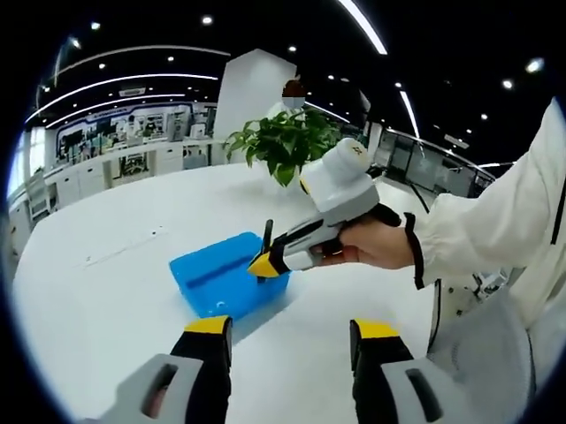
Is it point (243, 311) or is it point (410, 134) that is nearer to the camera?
point (243, 311)

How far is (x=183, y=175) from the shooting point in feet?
2.532

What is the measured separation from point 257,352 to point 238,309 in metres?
0.065

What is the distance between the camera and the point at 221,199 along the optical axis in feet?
1.923

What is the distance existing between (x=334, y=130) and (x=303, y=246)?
56.1 centimetres

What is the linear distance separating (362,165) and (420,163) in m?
5.869

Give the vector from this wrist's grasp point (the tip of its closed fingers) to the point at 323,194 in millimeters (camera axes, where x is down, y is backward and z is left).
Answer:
(-90, -59, -25)

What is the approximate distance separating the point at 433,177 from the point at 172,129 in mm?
6330

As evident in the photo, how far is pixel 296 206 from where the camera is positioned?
24.61 inches

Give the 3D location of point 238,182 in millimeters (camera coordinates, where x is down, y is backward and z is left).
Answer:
(-193, -760, 235)

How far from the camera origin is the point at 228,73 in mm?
2225

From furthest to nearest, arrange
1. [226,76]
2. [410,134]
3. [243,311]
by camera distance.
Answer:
[410,134] > [226,76] > [243,311]

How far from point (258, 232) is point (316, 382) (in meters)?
0.350

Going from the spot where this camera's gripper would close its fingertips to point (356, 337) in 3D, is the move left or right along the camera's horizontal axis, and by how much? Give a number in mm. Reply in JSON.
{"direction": "right", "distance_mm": 31}

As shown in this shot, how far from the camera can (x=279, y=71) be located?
2.334m

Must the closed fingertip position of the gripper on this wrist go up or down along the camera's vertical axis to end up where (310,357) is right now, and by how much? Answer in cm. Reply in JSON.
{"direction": "down", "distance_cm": 11.4}

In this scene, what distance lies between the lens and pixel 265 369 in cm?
17.9

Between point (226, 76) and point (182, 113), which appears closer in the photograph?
point (226, 76)

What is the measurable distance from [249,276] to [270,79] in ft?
10.763

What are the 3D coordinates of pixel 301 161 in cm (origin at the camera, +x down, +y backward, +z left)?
(-21.4, -57.7, -2.6)

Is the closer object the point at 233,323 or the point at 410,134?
the point at 233,323

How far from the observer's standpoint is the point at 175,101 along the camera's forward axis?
138.80 inches

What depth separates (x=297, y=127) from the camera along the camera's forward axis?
0.542 m

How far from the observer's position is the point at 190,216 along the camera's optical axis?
45.7cm

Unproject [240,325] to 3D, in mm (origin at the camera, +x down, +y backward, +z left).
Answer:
(139, -230, 75)

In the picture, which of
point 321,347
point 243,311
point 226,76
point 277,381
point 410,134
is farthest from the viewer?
point 410,134

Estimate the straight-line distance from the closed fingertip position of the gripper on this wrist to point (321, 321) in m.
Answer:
0.170
